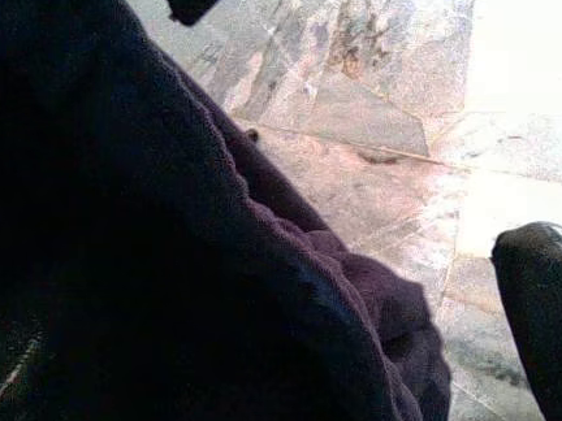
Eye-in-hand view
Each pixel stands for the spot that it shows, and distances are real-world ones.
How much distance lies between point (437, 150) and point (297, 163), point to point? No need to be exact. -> 0.27 metres
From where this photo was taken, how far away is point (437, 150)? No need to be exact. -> 0.91 metres
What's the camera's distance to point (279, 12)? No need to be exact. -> 1.35 metres
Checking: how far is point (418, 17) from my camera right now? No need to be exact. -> 1.11 metres
